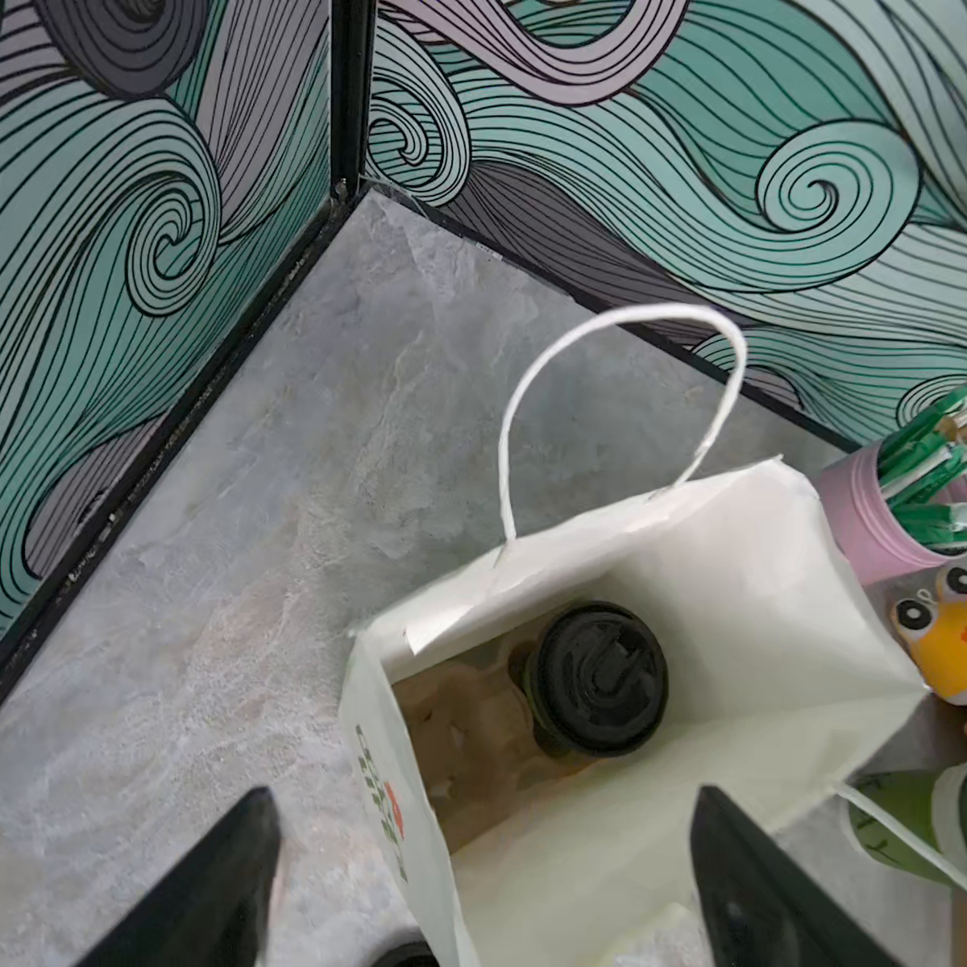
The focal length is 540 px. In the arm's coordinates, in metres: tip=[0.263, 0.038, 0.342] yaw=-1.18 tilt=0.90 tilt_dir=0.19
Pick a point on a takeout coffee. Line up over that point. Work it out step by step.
Takeout coffee: at (598, 682)
Spot straight below the gripper: (411, 783)
Offset right in the picture ≈ 0.130 m
Offset up in the picture ≈ 0.043 m
Picture right, in the arm's axes = (cos(yaw), sin(yaw)) = (cos(-1.18), sin(-1.18)) = (0.381, -0.925)
Picture up, in the arm's axes = (-sin(yaw), cos(yaw)) = (0.925, 0.381)
Move = offset right × picture right + offset up × picture up = 0.130 × (0.381, -0.925) + 0.043 × (0.925, 0.381) = (0.089, -0.104) m
Goal = tip + move = (0.263, 0.038) + (0.089, -0.104) = (0.352, -0.066) m
Length of the move = √(0.089² + (-0.104)²) = 0.137 m
Lined up before the move (within 0.02 m)? 0.137 ≥ 0.02, so no
